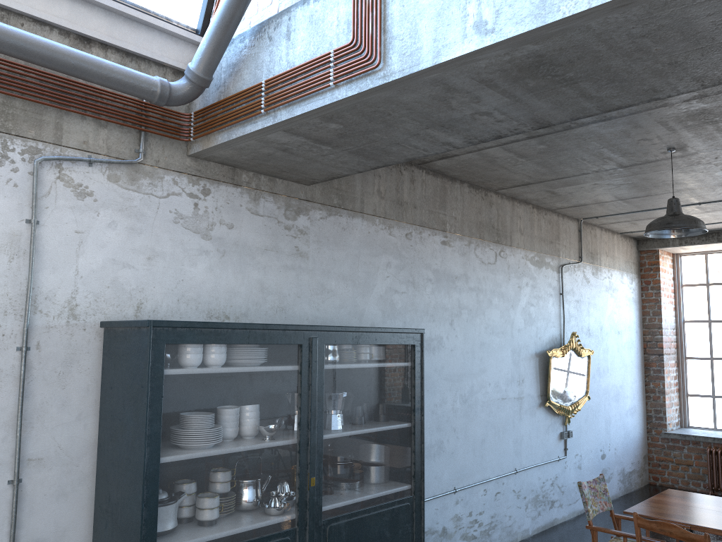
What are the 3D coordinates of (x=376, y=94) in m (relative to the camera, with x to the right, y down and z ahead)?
(0.08, -0.88, 3.14)

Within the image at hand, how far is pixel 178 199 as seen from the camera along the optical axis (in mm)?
4148

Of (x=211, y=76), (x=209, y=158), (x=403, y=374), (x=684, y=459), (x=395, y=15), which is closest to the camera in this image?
(x=395, y=15)

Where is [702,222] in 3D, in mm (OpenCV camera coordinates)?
(2866, -405, 5246)

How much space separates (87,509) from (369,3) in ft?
10.4

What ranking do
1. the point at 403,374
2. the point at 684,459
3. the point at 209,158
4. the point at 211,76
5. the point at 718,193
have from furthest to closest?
1. the point at 684,459
2. the point at 718,193
3. the point at 403,374
4. the point at 209,158
5. the point at 211,76

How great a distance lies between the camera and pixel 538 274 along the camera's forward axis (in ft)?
25.2

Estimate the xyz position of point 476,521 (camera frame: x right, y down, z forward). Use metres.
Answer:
(1.18, 2.55, 6.38)

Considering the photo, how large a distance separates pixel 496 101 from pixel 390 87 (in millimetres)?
576

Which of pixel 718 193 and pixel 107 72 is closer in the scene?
pixel 107 72

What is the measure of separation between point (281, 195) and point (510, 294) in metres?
3.44

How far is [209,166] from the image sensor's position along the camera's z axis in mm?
4344

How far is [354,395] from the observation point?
4417 millimetres

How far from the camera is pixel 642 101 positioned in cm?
319

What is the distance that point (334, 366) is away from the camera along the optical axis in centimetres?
430

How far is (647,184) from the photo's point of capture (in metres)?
6.74

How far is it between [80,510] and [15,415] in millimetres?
674

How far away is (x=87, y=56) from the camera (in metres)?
3.47

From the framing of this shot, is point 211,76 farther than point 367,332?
No

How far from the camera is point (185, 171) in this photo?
13.8 ft

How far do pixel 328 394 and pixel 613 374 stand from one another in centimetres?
629

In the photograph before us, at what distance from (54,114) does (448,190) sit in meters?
3.87

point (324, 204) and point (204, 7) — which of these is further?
point (324, 204)
